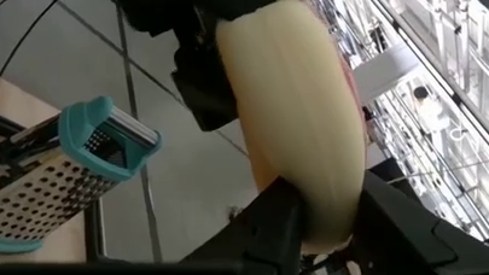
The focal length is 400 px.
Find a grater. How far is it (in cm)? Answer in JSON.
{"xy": [4, 202], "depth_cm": 47.3}
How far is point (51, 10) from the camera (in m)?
2.807
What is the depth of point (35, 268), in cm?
3.6
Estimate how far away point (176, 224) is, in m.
2.782
